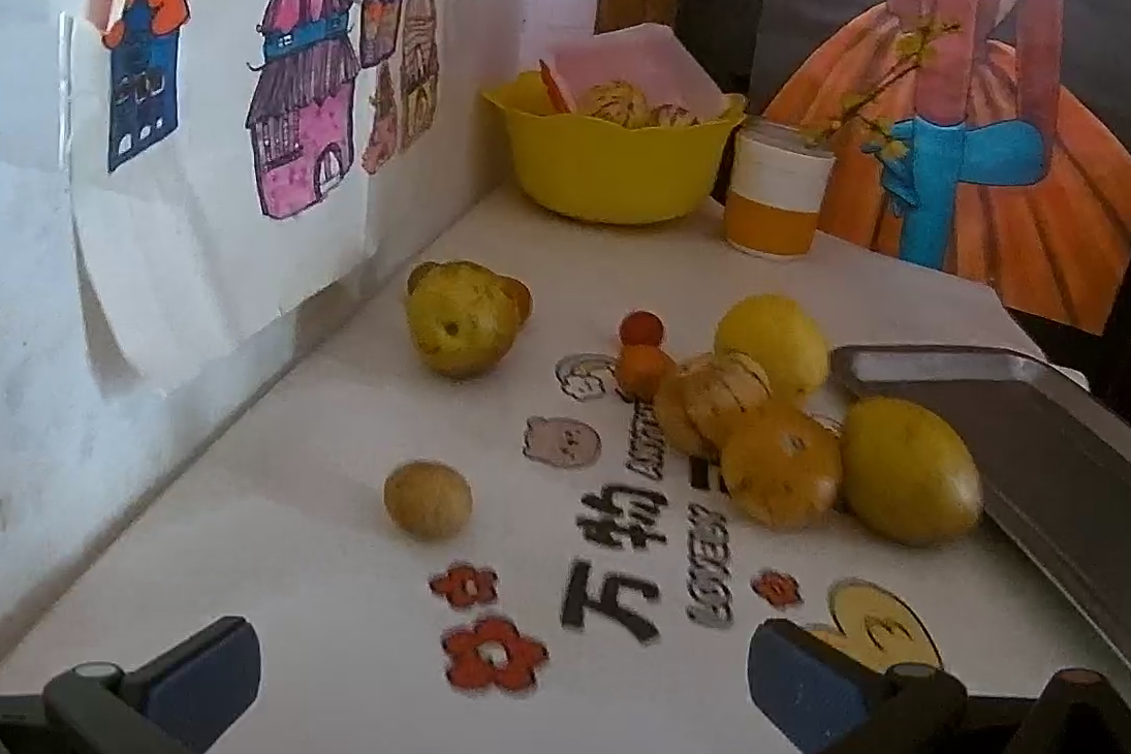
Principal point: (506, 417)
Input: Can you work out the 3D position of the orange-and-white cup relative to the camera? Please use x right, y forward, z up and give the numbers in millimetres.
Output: [217, 561, 189]
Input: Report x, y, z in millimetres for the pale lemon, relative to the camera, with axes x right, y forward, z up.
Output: [125, 341, 44]
